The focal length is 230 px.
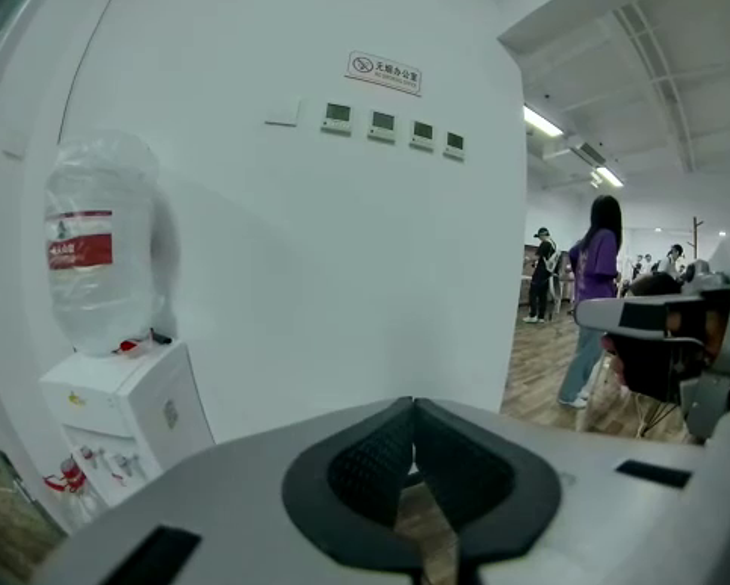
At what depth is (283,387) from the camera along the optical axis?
0.67 metres

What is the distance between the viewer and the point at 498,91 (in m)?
0.66

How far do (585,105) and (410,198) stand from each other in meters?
4.12

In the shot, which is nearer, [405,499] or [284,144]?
[284,144]

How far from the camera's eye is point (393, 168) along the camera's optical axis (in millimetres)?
635

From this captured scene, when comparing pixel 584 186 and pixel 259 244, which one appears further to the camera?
pixel 584 186

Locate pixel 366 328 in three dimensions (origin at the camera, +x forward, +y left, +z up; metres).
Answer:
(0.707, -0.003, -0.112)

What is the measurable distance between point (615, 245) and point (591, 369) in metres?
0.91

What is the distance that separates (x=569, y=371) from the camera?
3.984 ft

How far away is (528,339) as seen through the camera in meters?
2.58

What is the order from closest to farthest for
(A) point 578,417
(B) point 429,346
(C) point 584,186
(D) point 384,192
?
(D) point 384,192
(B) point 429,346
(A) point 578,417
(C) point 584,186

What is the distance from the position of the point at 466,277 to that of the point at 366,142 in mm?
559

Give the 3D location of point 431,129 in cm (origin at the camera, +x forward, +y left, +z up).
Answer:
(63.5, -20.0, 54.6)

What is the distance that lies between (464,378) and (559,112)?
4.37 metres

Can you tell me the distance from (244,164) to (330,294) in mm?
424

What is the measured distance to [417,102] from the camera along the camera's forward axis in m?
0.61

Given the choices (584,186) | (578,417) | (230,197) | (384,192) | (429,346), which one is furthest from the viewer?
(584,186)

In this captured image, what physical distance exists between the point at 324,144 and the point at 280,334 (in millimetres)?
546

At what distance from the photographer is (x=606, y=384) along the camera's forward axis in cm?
132.9

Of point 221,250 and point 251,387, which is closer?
point 221,250

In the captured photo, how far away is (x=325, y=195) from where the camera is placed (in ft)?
2.00

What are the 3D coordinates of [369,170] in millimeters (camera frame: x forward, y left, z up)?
(621, -4, 356)

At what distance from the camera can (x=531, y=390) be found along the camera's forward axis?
152.3cm
